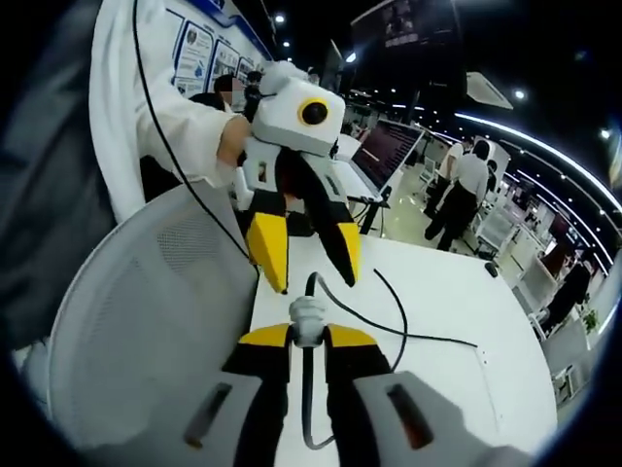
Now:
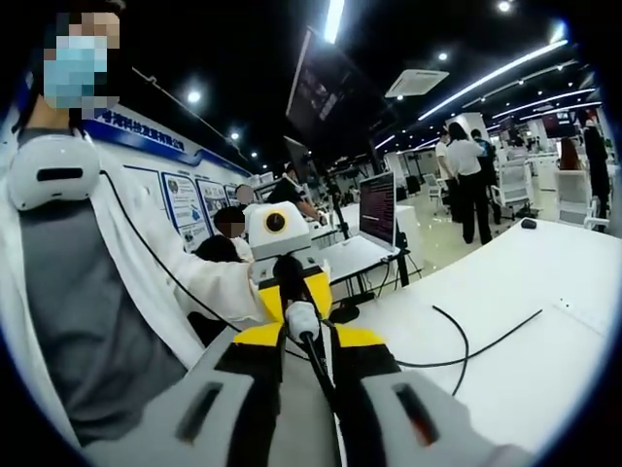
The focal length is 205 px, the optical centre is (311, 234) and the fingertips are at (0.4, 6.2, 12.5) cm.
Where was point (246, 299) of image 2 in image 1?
[207, 155]
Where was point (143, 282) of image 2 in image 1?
[109, 97]
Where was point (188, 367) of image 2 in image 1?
[119, 220]
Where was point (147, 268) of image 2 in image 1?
[120, 82]
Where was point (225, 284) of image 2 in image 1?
[194, 131]
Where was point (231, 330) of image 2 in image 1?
[186, 190]
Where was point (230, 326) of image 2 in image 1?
[186, 184]
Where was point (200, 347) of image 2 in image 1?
[143, 199]
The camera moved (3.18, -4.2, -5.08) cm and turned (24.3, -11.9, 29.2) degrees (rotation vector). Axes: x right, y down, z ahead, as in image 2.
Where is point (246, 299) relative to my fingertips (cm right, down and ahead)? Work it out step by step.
Same point in image 1: (207, 155)
Lens distortion: too large to triangulate
Depth ≈ 33.1 cm
Right of the camera ≈ -11.3 cm
Down from the camera ≈ 11.2 cm
Offset = (right, down, depth) − fingertips = (-11.3, 11.2, 33.1) − (0.4, 6.2, 12.5) = (-11.7, 5.0, 20.6) cm
Between the fingers? no
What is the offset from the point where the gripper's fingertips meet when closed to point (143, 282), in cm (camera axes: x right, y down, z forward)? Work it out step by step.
Same point in image 1: (109, 97)
Lens distortion: too large to triangulate
Depth ≈ 20.8 cm
Right of the camera ≈ -23.4 cm
Down from the camera ≈ 6.7 cm
Offset = (right, down, depth) − fingertips = (-23.4, 6.7, 20.8) − (0.4, 6.2, 12.5) = (-23.8, 0.5, 8.3) cm
Between the fingers? no
